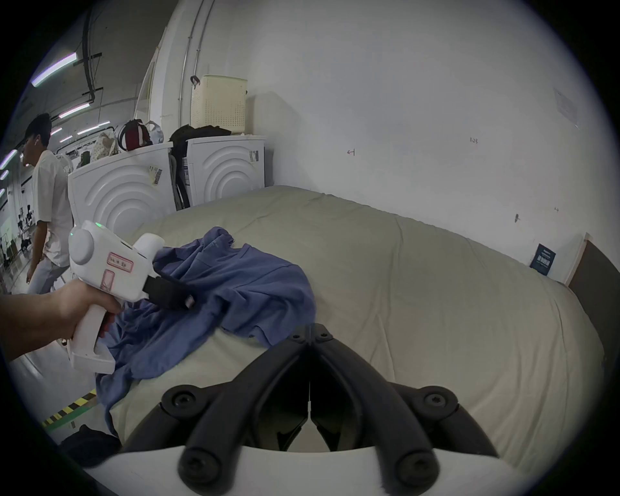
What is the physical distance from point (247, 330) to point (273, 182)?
1.33 m

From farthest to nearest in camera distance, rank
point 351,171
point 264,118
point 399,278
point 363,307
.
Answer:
1. point 264,118
2. point 351,171
3. point 399,278
4. point 363,307

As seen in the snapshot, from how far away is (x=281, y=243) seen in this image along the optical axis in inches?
18.97

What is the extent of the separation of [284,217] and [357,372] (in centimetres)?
62.0

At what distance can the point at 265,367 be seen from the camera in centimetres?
6.5

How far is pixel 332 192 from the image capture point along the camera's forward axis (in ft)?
3.67

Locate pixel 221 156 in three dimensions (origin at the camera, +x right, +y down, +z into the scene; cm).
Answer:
(-51.4, -52.8, 89.2)

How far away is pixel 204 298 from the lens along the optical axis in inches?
10.91

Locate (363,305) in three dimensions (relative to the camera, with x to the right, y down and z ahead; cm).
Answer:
(9.3, 10.1, 30.5)

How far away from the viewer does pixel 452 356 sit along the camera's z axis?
19.7 centimetres

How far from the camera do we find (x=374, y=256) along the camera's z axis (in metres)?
0.45

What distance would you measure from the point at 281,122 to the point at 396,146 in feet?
2.71

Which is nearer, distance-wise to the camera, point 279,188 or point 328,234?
point 328,234

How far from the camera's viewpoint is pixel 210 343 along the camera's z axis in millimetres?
217

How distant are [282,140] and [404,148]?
2.777 feet

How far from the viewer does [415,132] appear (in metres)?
0.70

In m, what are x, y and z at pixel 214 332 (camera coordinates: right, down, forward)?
(-0.145, 0.128, 0.235)

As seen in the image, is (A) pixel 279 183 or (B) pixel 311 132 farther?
(A) pixel 279 183

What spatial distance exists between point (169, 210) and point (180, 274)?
694 mm

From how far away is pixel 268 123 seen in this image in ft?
3.89

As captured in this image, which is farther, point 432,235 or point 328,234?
point 432,235

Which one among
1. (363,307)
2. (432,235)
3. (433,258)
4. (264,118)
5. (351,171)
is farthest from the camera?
(264,118)

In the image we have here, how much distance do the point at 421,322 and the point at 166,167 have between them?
1.12m
